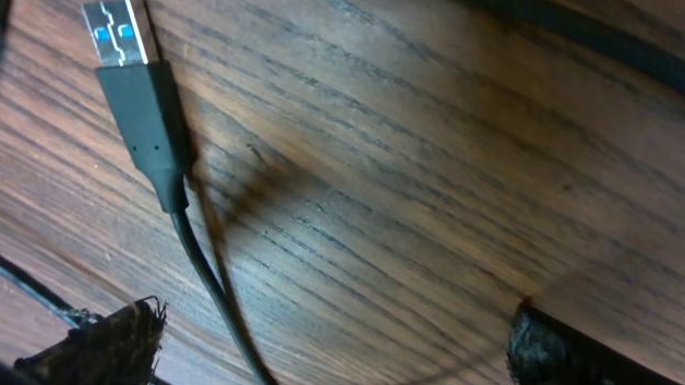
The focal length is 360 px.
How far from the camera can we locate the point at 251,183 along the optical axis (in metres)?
0.093

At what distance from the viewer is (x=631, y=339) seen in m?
0.092

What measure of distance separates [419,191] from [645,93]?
1.79 inches

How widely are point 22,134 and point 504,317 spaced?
147 millimetres

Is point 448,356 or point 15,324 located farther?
point 15,324

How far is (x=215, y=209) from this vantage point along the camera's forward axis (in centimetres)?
10.0

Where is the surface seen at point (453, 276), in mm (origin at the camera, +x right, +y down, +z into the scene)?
(29, 22, 94)

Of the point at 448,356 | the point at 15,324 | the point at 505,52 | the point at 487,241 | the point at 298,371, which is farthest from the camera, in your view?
the point at 15,324

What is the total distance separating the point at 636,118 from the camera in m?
0.067

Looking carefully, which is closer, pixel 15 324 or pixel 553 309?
pixel 553 309

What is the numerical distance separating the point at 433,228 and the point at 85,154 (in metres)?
0.099

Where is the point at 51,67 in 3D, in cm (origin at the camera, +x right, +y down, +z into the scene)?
(-7.4, -3.2, 8.8)

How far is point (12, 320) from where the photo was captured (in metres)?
0.159

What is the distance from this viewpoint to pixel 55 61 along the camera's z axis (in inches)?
3.42

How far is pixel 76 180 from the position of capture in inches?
4.18

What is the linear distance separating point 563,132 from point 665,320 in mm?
58

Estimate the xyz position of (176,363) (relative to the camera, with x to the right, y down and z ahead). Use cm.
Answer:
(-7.0, 7.2, 14.7)

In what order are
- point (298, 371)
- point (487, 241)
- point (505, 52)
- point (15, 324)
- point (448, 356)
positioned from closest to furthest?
point (505, 52) < point (487, 241) < point (448, 356) < point (298, 371) < point (15, 324)

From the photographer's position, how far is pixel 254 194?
3.72 inches

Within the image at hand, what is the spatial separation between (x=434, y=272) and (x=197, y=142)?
2.78 inches

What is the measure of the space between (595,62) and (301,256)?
0.081 meters

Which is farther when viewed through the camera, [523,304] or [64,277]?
[64,277]

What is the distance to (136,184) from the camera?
0.334ft
